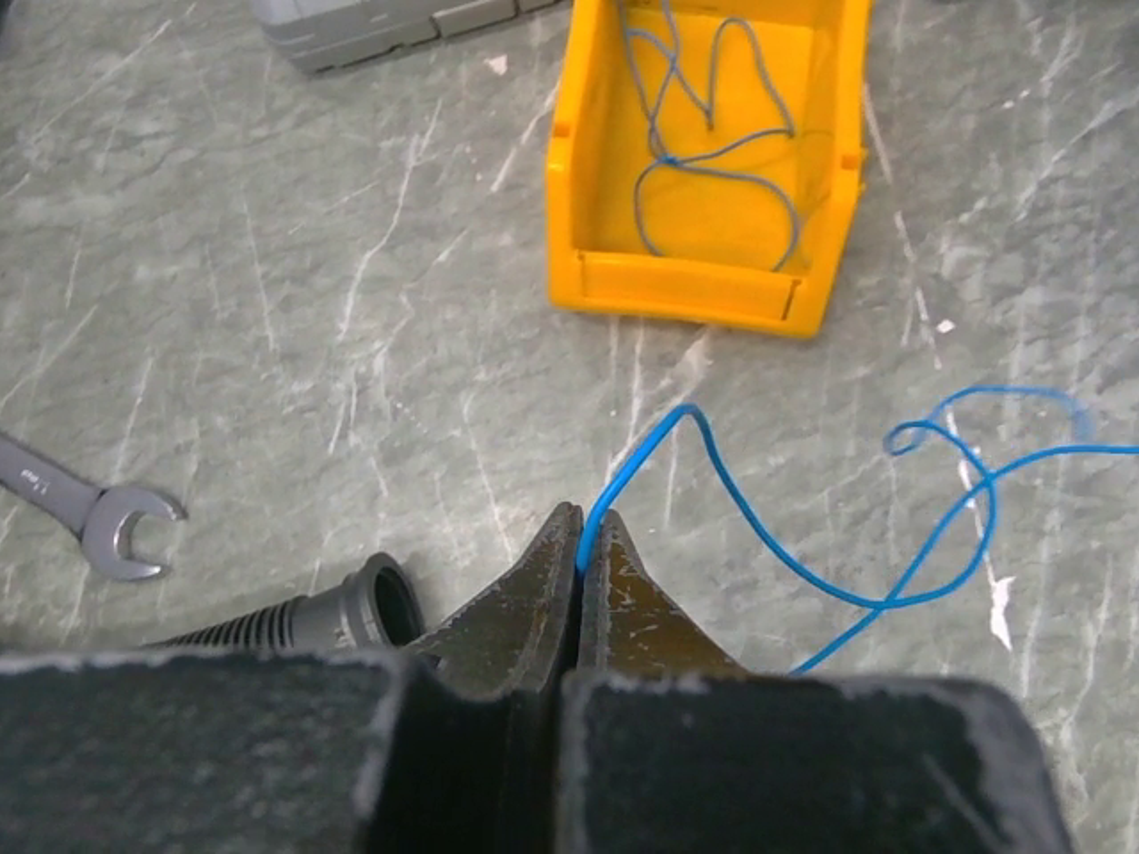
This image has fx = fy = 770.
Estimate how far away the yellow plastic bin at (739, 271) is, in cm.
30.0
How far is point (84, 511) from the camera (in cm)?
35.3
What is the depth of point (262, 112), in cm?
38.8
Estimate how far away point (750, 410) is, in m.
0.36
